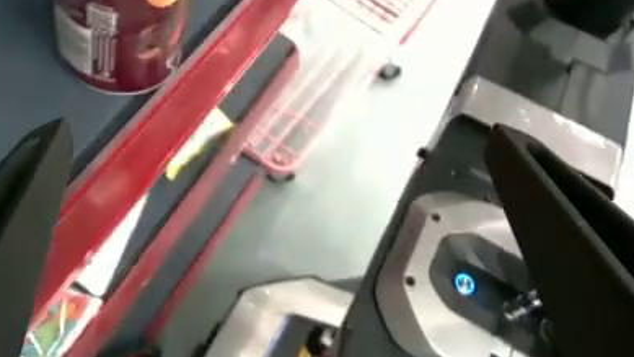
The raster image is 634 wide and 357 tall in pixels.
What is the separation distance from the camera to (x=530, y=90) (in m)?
0.507

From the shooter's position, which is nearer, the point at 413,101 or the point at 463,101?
the point at 463,101

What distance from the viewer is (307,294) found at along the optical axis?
103.6 cm

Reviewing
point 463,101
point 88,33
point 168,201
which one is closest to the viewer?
point 88,33

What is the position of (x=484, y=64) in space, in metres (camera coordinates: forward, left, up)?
(0.515, -0.152, 0.105)

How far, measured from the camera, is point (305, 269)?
52.14 inches

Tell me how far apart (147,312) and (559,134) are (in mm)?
853

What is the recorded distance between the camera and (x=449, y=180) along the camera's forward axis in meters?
0.463

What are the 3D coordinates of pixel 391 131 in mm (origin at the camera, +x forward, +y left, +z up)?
(1614, -212, 138)

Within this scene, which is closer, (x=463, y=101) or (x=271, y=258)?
(x=463, y=101)

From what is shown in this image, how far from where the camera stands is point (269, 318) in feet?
3.301

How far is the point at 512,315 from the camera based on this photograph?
412 mm

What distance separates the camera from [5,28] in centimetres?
26.3

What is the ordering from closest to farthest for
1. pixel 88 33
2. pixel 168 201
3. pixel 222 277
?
pixel 88 33
pixel 168 201
pixel 222 277

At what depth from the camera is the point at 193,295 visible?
1176mm

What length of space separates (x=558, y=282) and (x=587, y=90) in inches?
18.36

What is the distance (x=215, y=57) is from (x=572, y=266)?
251 mm

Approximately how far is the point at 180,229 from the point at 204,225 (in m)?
0.438

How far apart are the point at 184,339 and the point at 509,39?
899 millimetres

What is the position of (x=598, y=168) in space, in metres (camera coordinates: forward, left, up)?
(0.465, -0.224, 0.008)

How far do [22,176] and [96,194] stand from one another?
6.40 inches

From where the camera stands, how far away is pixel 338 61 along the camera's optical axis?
1.588 metres

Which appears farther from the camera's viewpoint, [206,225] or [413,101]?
[413,101]
